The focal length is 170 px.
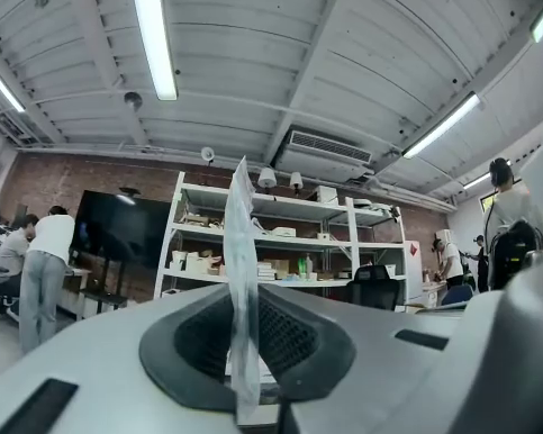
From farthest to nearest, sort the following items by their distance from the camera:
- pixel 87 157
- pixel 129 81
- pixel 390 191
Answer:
pixel 390 191
pixel 87 157
pixel 129 81

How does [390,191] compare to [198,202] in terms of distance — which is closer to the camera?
[198,202]

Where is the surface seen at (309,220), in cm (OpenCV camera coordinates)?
(56.0, 6.0, 251.3)

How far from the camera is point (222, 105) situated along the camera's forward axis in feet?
5.605

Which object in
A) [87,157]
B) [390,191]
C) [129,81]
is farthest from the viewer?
[390,191]

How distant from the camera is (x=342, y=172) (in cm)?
251.9

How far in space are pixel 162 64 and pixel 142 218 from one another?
1.473 metres

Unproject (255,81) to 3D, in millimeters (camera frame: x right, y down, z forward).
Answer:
(-112, -1387, 1437)

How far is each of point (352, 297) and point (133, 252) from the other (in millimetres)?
2210

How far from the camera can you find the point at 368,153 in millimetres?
2181

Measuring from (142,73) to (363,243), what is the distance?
3.144 meters

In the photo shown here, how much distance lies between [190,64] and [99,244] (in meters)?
2.108

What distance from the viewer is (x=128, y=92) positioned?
99.8cm

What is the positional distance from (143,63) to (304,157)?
2210 millimetres

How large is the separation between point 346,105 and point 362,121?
0.379m

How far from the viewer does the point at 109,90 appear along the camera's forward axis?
3.305 feet

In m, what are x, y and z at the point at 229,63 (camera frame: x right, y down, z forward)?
(-0.337, -1.459, 1.215)

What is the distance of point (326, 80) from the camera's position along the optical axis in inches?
56.13

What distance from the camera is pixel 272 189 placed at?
2.540m

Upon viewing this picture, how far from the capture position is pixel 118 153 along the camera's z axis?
1.845 metres

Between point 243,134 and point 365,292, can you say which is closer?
point 365,292

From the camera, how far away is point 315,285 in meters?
1.630

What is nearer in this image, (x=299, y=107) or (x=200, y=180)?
(x=299, y=107)
